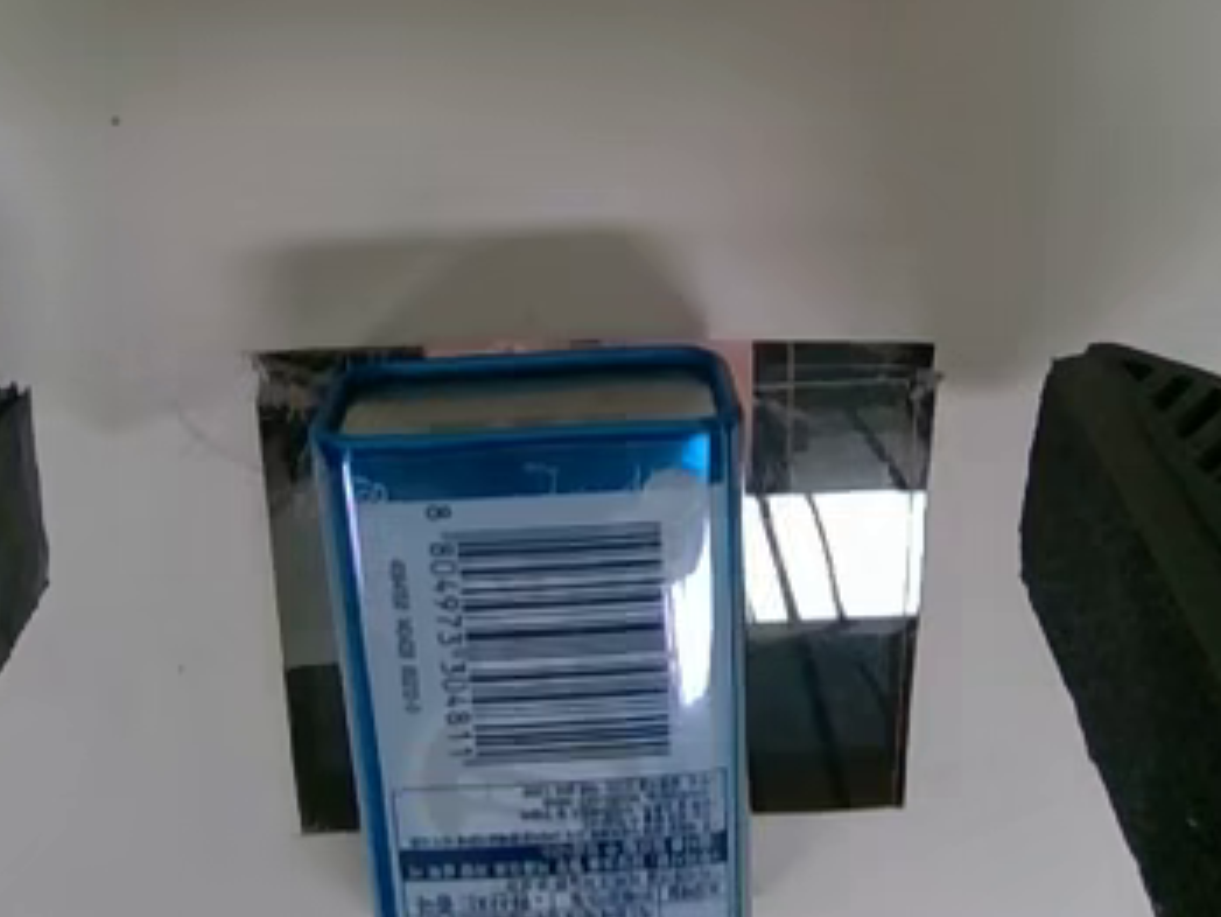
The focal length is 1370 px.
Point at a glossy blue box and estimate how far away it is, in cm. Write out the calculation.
Position in the image: (561, 747)
Edges: (352, 730), (740, 709)
Apparent span = √((740 − 352)² + (730 − 709)²) = 389 px
True span ≈ 3.7 cm
Depth = focal length × true span / apparent span = 1370 × 3.7 / 389 = 13.0 cm
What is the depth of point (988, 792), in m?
0.160
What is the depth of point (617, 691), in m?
0.127
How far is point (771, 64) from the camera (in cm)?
13.0
